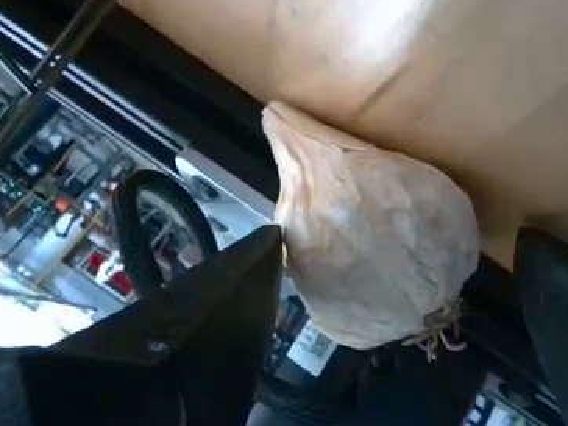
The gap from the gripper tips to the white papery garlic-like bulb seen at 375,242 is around 0.018 m.
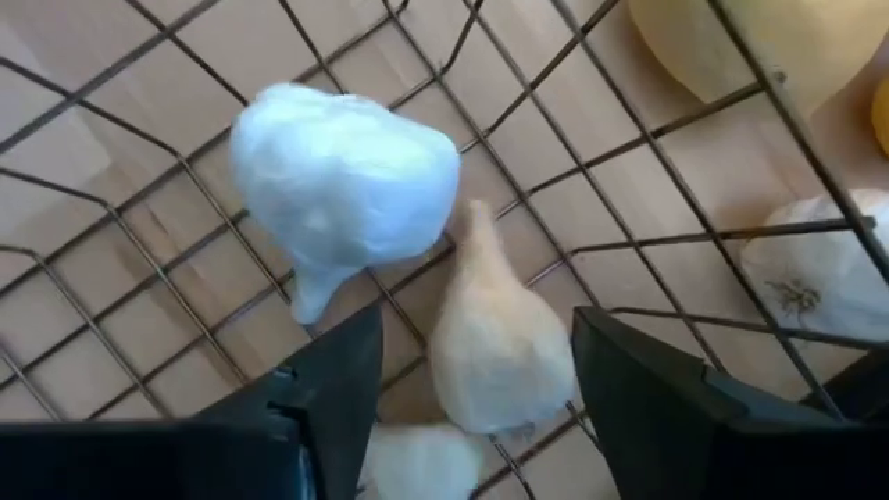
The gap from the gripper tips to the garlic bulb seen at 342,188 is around 0.047 m.
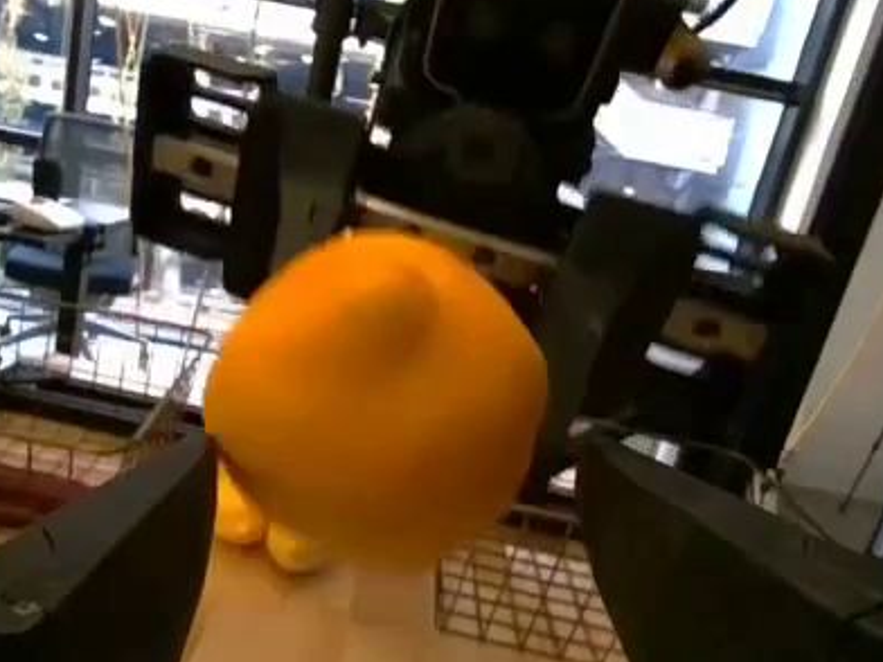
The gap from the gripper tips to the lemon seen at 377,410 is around 0.018 m.
